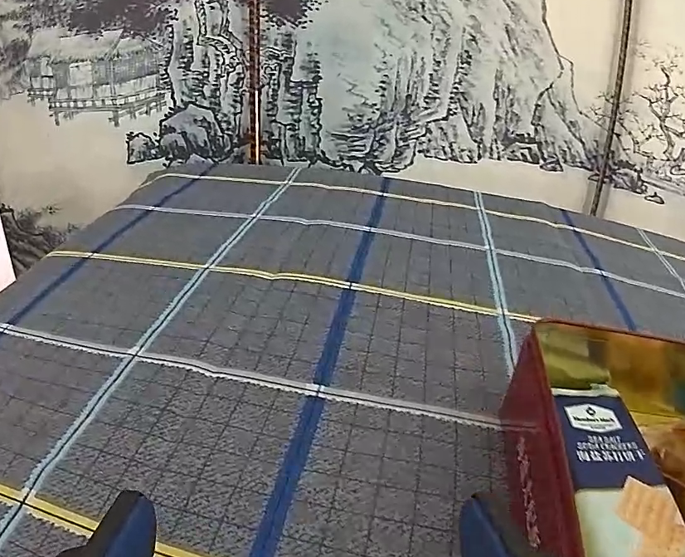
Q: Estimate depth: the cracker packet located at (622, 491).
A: About 17.5 centimeters.
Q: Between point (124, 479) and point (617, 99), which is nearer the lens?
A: Point (124, 479).
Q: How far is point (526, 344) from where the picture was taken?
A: About 22.0 centimeters.
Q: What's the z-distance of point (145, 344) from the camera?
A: About 27.4 centimeters.
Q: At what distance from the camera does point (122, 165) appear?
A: About 72.7 centimeters.
